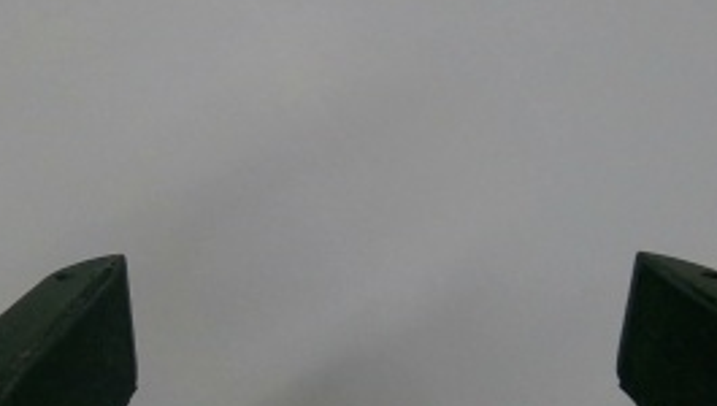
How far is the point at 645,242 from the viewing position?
0.17 meters

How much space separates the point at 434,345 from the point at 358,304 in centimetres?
2.2

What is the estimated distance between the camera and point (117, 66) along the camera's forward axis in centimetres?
20.9

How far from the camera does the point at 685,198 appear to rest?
0.577ft

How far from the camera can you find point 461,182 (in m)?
0.18

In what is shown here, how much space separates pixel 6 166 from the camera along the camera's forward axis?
0.597 feet

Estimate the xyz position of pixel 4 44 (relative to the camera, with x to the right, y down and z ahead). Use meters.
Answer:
(-0.134, -0.060, 0.216)

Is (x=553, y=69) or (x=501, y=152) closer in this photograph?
(x=501, y=152)

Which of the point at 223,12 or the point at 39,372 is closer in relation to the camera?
the point at 39,372

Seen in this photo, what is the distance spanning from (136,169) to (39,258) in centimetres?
4.0

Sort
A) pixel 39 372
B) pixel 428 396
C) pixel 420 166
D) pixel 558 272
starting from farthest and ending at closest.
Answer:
1. pixel 420 166
2. pixel 558 272
3. pixel 428 396
4. pixel 39 372

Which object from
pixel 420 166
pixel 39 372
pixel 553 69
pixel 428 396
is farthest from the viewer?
pixel 553 69

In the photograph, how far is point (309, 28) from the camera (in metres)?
0.22

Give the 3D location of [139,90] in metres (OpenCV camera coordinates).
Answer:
(-0.076, -0.039, 0.202)

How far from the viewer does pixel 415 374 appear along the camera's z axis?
0.473 feet

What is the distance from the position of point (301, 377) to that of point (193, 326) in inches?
1.27

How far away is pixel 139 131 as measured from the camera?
0.19 m

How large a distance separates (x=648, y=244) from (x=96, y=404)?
14.7 cm

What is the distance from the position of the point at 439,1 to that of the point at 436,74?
0.127ft

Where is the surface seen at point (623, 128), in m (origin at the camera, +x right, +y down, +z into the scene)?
(0.082, -0.023, 0.192)

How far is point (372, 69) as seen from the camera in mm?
207
